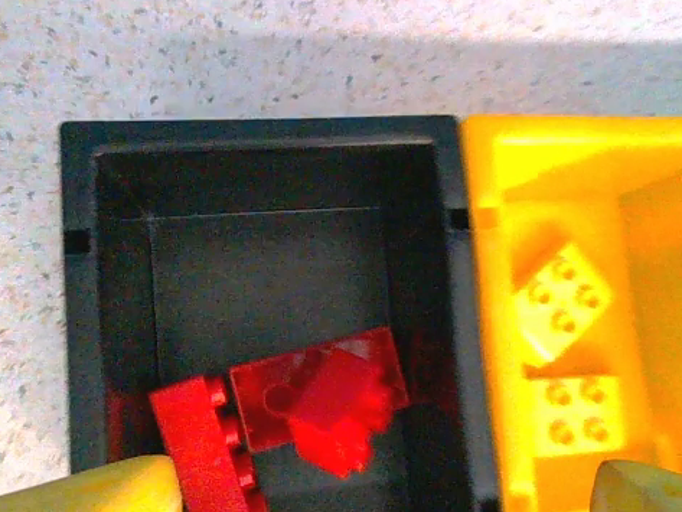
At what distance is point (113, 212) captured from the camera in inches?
7.10

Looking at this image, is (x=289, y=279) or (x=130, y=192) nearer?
(x=130, y=192)

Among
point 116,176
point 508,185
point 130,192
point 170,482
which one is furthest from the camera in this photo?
point 508,185

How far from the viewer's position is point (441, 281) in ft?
0.58

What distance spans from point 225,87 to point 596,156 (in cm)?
15.8

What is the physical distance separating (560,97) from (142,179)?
20.5 cm

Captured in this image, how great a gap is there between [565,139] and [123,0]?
0.647 ft

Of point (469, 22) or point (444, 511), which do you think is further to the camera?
point (469, 22)

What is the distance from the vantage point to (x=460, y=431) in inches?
6.63

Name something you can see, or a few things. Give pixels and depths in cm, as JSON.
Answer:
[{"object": "small black open-top plastic bin", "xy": [81, 313], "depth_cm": 15.6}]

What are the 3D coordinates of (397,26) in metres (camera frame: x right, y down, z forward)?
(0.027, -0.110, 0.272)

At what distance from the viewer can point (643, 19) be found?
0.29m

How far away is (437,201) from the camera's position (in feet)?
0.59

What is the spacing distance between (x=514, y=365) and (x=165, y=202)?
0.14 meters

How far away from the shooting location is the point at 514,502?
16.2 cm

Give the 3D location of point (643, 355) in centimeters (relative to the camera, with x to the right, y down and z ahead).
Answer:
(14.4, 4.7, 25.6)

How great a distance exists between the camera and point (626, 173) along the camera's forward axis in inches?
8.93

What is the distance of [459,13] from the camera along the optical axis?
0.28 meters
